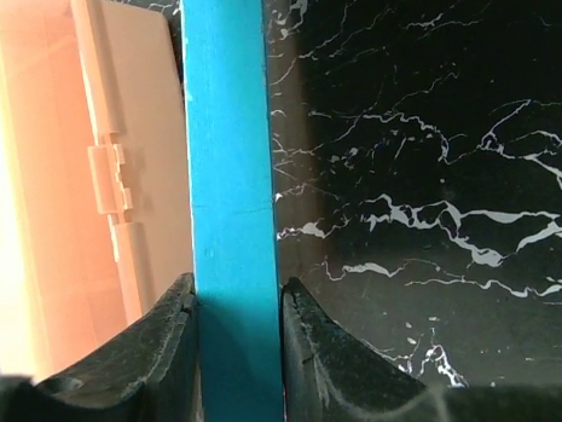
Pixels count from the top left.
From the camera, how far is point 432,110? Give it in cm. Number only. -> 35.9
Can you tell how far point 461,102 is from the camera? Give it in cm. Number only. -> 34.2
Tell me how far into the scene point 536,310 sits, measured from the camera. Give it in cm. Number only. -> 31.9
